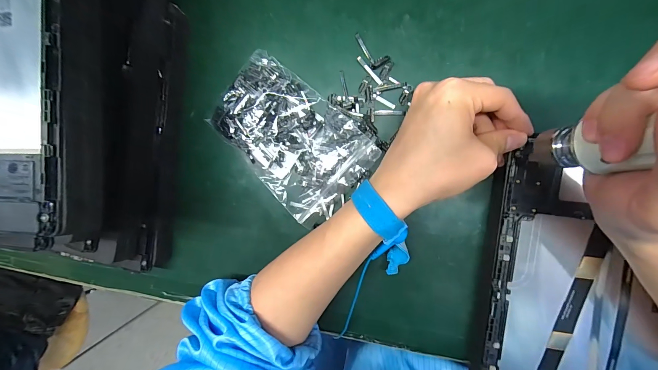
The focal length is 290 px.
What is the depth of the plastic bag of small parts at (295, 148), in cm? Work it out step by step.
Edge pixels: (231, 84), (350, 194)
Real size ≈ 14.7 cm
Apparent size = √((350 − 231)² + (194 − 84)²) = 162 px
Distance from the camera = focal length × real size ÷ apparent size = 290 × 14.7 ÷ 162 = 26.3 cm
